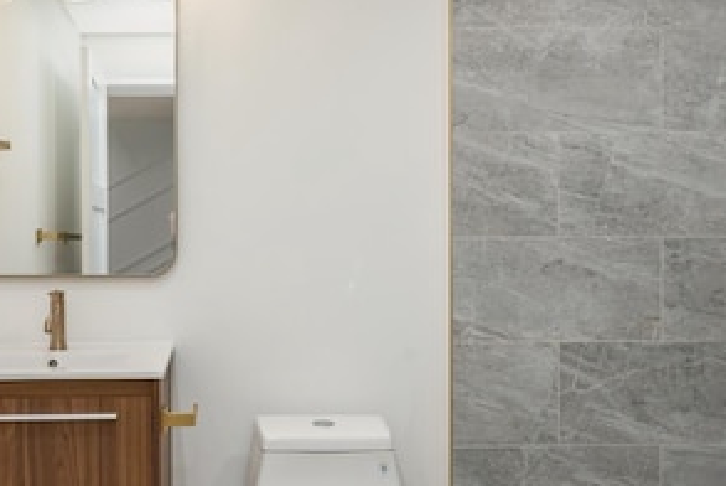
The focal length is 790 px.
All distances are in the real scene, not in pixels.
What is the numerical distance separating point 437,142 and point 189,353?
975 millimetres

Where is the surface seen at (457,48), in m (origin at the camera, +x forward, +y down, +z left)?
(2.42, -0.58, -0.26)

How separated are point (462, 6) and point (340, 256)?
0.83 meters

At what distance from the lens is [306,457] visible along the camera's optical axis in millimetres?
2110

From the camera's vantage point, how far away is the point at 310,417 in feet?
7.44

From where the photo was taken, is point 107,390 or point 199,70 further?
point 199,70

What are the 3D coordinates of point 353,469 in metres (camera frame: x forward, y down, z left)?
(2.14, 0.61, 0.04)

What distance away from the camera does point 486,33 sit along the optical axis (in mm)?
2437

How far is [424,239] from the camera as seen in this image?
2.42 metres

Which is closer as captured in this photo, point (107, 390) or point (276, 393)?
point (107, 390)

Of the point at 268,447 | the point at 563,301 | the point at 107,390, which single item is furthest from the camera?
the point at 563,301

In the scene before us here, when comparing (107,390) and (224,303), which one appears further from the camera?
(224,303)

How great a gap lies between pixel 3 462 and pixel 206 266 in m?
0.82

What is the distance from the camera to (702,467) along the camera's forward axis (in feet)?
8.38

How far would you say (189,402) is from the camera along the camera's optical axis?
2270 millimetres

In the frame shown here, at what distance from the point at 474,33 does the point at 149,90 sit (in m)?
0.98

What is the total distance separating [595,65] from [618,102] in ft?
0.42

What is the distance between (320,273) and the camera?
236cm

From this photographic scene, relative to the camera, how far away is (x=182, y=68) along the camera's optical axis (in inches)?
89.6

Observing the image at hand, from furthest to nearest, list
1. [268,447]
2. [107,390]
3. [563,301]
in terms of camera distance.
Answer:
[563,301] → [268,447] → [107,390]

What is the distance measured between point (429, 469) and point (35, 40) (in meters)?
1.74

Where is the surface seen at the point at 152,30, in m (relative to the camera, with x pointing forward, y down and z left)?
(2.25, -0.63, 0.62)

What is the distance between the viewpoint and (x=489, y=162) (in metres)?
2.43
